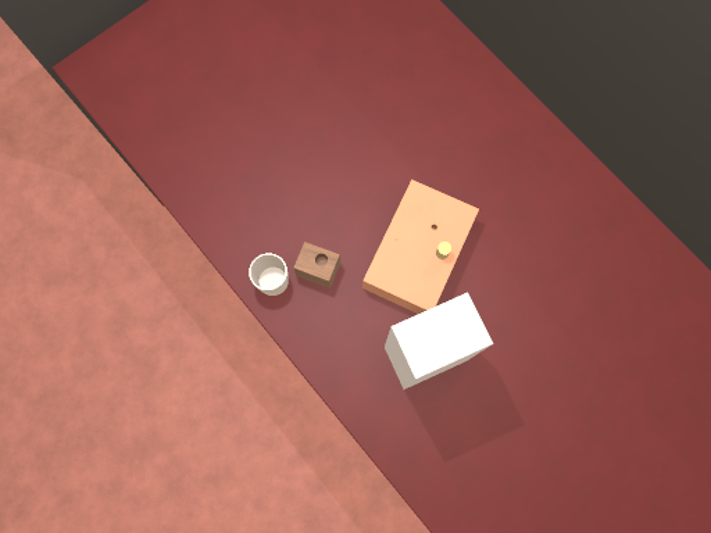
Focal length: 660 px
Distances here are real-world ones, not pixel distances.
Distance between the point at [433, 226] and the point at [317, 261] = 20cm
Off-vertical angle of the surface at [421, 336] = 90°
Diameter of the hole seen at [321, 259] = 2cm
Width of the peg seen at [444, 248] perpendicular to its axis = 2cm
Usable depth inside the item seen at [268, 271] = 6cm
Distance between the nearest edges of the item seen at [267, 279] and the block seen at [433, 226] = 12cm
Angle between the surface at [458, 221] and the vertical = 90°
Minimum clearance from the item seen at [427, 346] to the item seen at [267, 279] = 18cm
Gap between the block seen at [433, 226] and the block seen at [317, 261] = 5cm
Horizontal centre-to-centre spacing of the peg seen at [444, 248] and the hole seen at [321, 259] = 19cm
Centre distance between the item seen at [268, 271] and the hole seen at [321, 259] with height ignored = 8cm
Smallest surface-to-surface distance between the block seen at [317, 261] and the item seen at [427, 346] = 13cm
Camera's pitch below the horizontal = 76°
